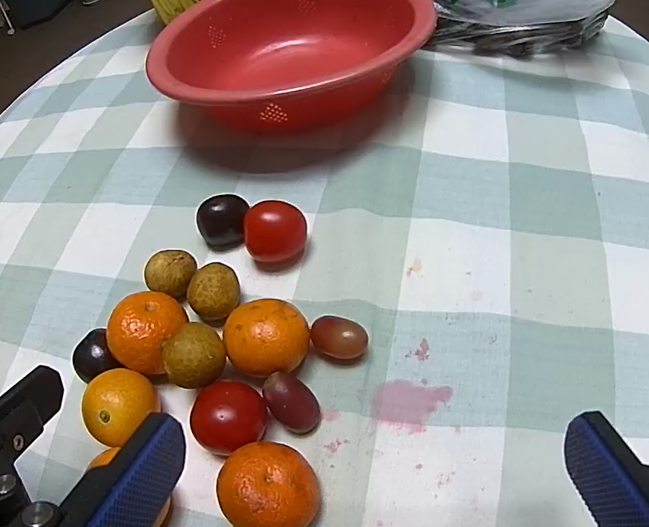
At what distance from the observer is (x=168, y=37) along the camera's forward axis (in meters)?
0.30

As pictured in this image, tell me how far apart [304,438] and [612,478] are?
5.30 inches

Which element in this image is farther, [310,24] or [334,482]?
[310,24]

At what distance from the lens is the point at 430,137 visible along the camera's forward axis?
28.1 centimetres

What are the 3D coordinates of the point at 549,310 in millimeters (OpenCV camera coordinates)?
(107, 22, 205)

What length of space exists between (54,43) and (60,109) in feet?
6.10

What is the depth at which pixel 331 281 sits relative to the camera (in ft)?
0.76

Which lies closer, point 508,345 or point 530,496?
point 530,496

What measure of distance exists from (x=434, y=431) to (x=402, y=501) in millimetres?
33

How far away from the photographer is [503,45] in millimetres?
322

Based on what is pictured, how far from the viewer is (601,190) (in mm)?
242

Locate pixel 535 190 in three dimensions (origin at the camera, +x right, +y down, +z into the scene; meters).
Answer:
(0.120, -0.043, 0.247)

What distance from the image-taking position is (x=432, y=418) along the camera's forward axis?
0.609ft

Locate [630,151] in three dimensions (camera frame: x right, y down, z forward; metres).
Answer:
(0.200, -0.077, 0.257)

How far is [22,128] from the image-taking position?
0.38 meters

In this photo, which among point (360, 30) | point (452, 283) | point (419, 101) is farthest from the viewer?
point (360, 30)

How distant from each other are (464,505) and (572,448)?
3.19 inches

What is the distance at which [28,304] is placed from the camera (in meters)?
0.25

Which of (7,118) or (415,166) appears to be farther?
(7,118)

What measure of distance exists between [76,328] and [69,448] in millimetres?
69

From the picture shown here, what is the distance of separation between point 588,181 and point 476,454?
0.580 ft

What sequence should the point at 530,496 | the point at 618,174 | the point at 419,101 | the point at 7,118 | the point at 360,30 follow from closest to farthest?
the point at 530,496
the point at 618,174
the point at 419,101
the point at 360,30
the point at 7,118

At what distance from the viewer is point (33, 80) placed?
1536mm
